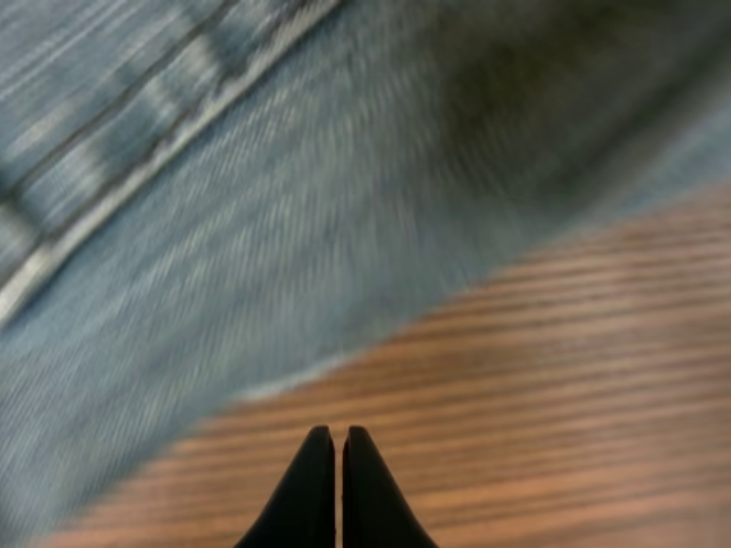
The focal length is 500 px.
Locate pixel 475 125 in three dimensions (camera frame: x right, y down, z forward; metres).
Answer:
(0.028, -0.037, 0.126)

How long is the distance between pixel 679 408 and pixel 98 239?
200 mm

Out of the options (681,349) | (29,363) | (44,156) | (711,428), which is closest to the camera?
(44,156)

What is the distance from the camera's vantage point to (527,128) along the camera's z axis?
0.421ft

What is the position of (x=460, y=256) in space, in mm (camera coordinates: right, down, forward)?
(27, -5, 143)

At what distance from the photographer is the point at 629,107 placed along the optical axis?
130 millimetres

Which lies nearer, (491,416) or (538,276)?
(538,276)

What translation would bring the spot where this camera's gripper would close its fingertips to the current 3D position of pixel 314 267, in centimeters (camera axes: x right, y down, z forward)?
(-0.9, -3.6, 4.3)

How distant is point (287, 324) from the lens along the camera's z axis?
145 millimetres

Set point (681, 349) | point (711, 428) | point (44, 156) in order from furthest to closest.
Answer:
point (711, 428)
point (681, 349)
point (44, 156)

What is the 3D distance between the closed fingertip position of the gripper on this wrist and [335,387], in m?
0.063

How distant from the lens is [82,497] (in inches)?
6.56

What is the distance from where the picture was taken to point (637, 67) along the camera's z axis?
0.125 m

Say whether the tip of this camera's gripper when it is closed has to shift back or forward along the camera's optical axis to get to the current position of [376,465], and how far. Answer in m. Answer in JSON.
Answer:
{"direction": "back", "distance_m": 0.019}

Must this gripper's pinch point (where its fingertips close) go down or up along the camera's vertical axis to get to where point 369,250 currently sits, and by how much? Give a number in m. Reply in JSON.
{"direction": "up", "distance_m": 0.041}

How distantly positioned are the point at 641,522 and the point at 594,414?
69 millimetres

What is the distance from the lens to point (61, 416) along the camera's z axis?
0.150 m

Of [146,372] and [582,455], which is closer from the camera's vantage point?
[146,372]

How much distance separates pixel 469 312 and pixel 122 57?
0.375 feet

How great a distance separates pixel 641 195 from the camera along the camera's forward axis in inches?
5.58

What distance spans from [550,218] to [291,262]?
0.074 metres

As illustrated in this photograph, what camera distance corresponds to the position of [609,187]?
0.139 metres

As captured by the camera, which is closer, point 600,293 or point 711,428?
point 600,293

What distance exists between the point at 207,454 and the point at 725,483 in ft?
0.678

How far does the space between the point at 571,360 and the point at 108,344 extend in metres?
0.146

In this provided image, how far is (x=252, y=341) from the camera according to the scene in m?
0.146

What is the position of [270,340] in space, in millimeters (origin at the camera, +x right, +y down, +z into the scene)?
(-28, 20, 146)
